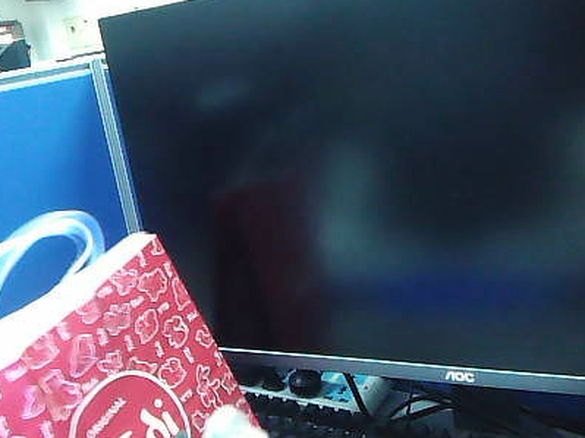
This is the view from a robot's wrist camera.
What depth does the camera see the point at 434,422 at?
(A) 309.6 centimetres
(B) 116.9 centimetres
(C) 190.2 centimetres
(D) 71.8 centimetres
(D)
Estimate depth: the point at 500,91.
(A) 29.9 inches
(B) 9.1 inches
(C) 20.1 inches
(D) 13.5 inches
(C)
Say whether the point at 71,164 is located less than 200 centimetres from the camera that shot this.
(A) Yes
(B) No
(A)
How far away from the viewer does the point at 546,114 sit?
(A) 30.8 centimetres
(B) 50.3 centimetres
(B)
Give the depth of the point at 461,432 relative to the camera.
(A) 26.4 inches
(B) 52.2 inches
(A)
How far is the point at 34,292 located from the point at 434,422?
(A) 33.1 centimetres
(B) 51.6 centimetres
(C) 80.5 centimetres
(B)
